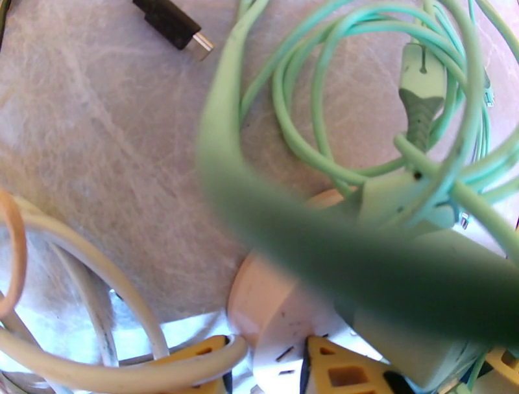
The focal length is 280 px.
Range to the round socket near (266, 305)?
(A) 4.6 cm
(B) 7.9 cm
(B) 7.9 cm
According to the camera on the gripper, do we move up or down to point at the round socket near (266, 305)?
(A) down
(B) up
(B) up
